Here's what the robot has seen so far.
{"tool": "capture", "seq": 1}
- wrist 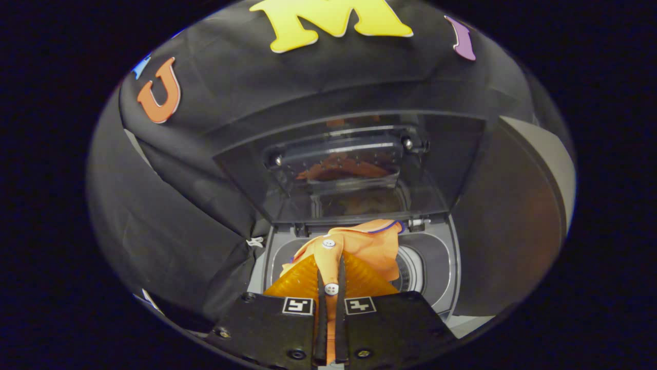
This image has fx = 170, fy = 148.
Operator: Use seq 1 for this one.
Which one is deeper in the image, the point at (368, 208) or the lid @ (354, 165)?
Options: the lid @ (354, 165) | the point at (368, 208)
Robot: the point at (368, 208)
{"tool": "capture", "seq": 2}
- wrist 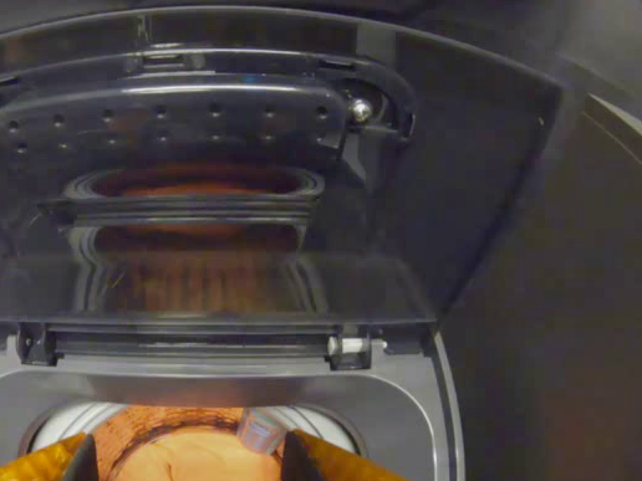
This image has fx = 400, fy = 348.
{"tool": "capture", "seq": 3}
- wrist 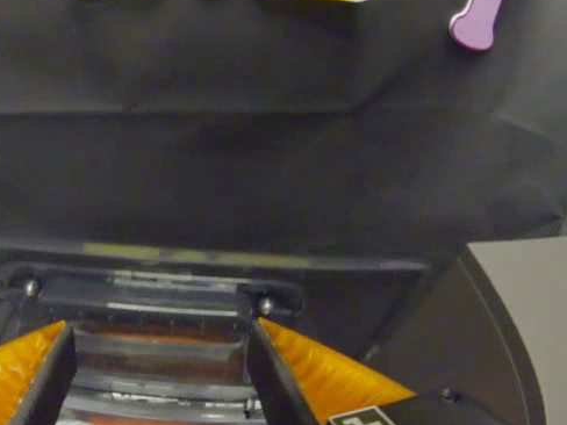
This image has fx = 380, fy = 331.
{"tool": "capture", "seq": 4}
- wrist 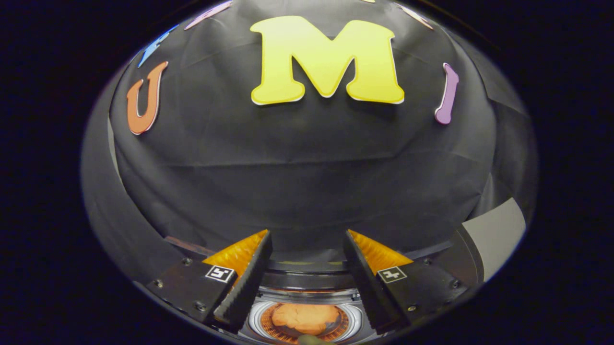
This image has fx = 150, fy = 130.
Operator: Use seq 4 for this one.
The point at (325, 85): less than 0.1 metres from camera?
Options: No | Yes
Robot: No
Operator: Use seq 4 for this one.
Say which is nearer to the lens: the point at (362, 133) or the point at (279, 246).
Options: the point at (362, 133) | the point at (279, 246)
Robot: the point at (362, 133)
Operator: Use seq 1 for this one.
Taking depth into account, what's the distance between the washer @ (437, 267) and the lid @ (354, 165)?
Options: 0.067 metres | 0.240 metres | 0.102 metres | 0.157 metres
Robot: 0.240 metres
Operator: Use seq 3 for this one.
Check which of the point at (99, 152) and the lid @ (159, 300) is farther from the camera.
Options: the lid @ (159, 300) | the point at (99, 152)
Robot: the point at (99, 152)
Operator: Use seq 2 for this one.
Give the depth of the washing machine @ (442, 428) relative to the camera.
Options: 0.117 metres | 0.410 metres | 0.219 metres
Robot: 0.219 metres
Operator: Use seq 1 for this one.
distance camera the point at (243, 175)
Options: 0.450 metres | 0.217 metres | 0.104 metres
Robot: 0.217 metres
